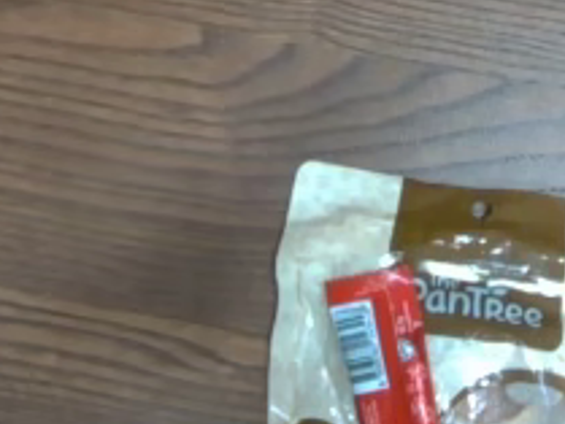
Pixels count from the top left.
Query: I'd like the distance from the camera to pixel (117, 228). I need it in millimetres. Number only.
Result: 378
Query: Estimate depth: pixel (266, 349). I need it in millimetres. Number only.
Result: 367
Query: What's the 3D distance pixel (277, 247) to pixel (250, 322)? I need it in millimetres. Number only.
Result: 32
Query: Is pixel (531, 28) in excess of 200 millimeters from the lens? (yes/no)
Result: Yes
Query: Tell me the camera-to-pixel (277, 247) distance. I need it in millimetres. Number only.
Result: 369
